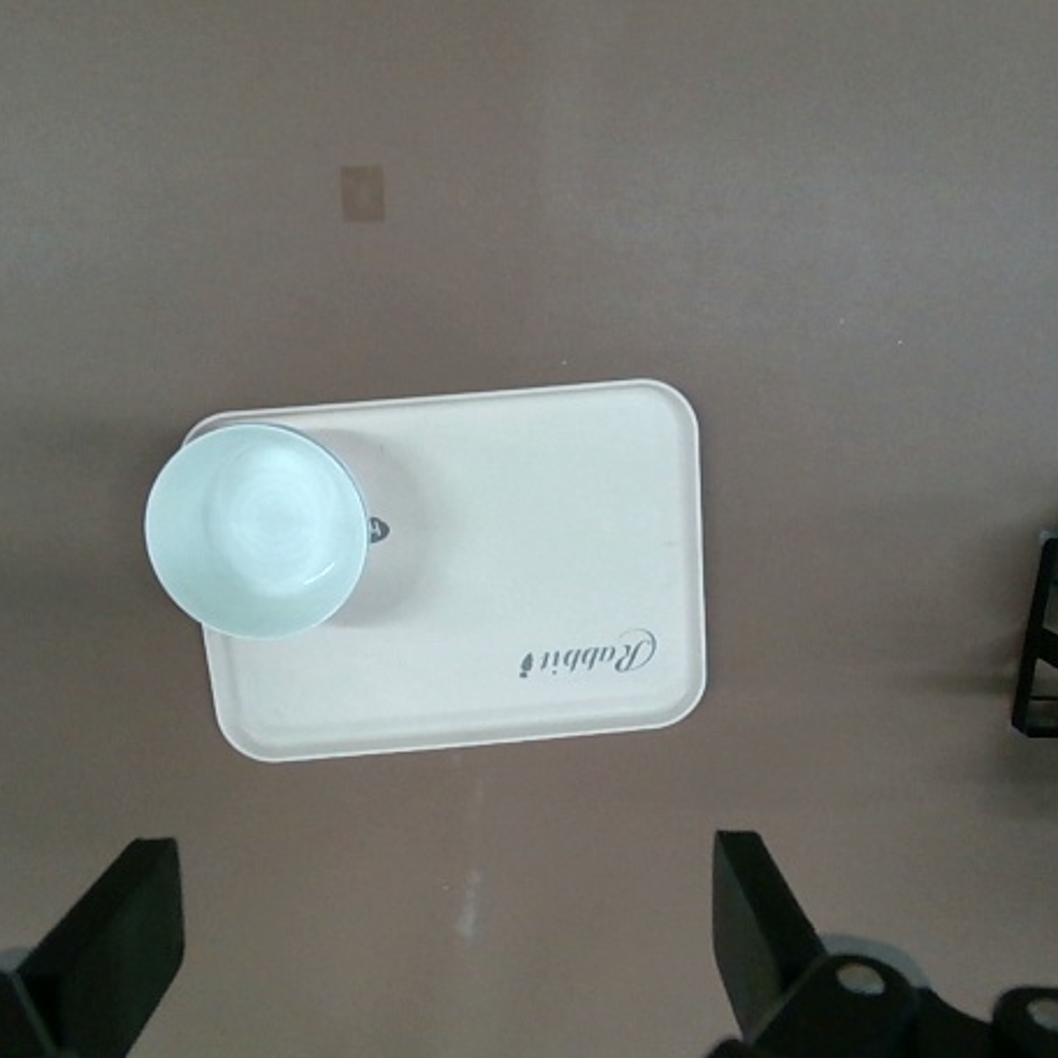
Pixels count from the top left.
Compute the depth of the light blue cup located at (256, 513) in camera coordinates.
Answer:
~20.6 inches
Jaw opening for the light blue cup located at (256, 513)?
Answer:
~4.6 inches
